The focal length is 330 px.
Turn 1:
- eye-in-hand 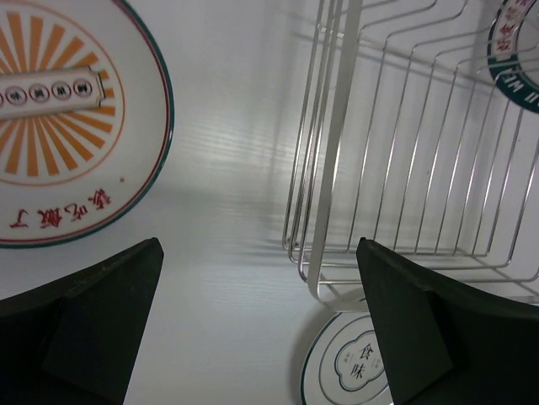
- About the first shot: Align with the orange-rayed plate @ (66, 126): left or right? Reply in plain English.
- For the orange-rayed plate @ (66, 126), it's left.
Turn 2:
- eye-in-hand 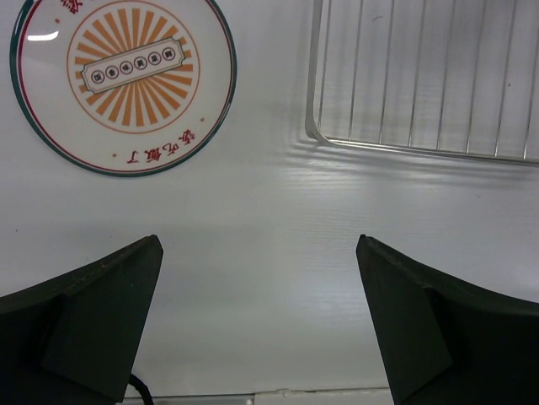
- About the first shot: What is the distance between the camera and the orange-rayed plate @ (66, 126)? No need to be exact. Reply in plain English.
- I'd say 241 mm.
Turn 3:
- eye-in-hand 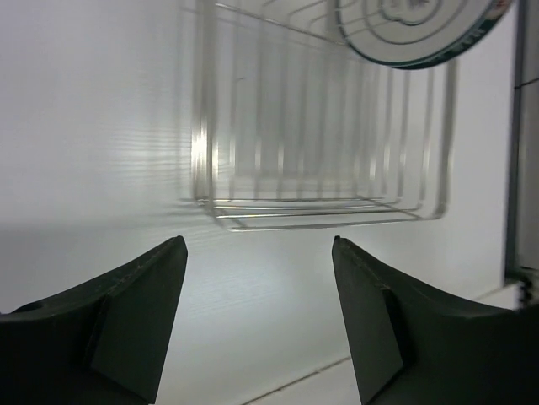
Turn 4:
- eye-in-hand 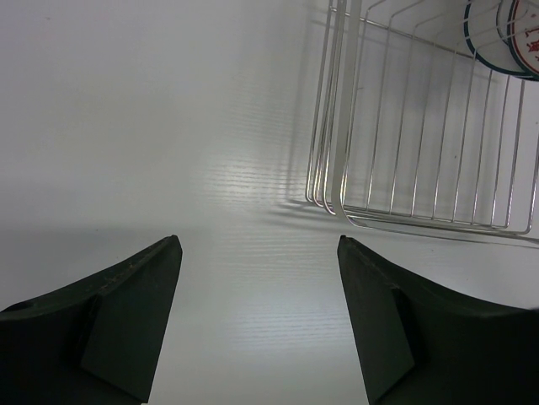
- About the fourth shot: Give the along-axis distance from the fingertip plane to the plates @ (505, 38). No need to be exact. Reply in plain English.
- 286 mm along the approach axis.
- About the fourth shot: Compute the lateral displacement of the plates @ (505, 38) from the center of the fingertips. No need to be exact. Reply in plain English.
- Just about 266 mm right.
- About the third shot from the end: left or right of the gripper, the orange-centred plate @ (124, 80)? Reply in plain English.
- Confirmed: left.
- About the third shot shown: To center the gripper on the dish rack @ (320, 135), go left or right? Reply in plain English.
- It's right for the dish rack @ (320, 135).
